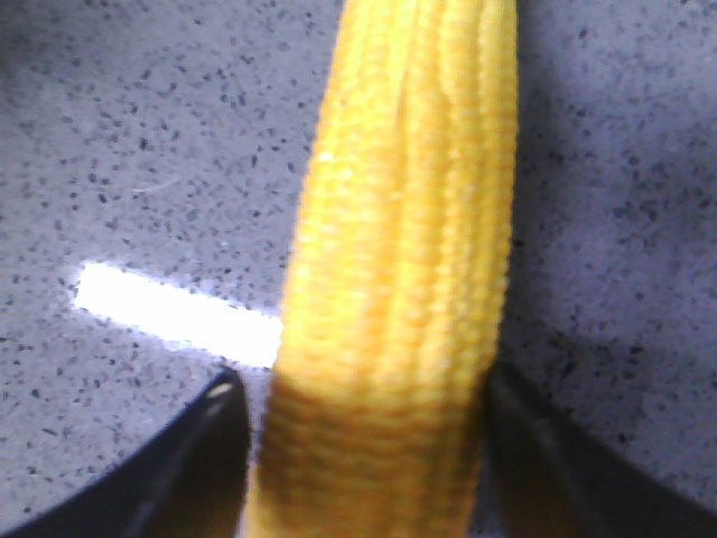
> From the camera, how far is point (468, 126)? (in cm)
11.3 centimetres
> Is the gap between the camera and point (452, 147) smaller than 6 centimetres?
no
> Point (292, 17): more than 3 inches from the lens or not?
yes
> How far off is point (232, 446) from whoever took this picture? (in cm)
11.8 centimetres
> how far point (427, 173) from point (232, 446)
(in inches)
2.8 inches
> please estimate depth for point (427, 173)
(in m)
0.110 metres
